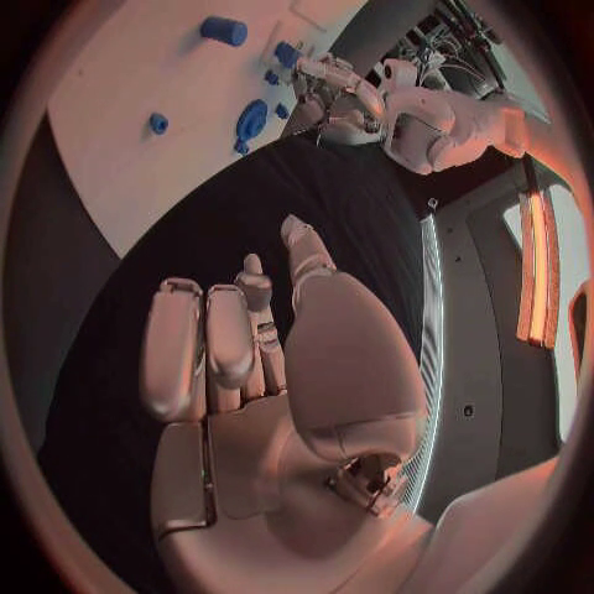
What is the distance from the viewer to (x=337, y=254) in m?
0.87

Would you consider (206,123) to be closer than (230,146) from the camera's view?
Yes

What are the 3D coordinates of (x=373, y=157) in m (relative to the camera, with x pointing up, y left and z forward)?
(1.356, -0.982, 1.620)

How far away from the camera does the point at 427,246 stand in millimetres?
1781

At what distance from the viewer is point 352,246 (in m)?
0.95

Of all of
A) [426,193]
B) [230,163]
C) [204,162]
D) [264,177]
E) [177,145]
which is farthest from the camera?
[426,193]

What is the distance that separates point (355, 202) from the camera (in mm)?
1103

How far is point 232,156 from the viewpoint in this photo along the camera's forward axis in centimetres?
24.4

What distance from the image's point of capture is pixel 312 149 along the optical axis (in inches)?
39.81

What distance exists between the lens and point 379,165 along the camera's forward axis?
5.426 ft

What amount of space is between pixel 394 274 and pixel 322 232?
2.318 feet

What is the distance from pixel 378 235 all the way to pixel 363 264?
14.03 inches

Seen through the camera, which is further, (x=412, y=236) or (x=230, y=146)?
(x=412, y=236)

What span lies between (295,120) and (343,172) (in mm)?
992

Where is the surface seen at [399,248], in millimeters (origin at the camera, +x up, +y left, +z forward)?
(355, -971, 1310)

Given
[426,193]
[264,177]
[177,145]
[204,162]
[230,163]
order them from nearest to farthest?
[177,145]
[204,162]
[230,163]
[264,177]
[426,193]

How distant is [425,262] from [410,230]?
0.36 metres

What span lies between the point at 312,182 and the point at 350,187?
40.6 cm

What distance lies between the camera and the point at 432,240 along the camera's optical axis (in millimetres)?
1824

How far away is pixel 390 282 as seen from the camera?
1.09 meters

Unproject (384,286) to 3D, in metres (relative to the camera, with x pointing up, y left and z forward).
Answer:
(0.057, -0.627, 1.036)

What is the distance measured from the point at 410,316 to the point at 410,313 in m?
0.02

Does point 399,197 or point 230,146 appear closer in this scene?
point 230,146
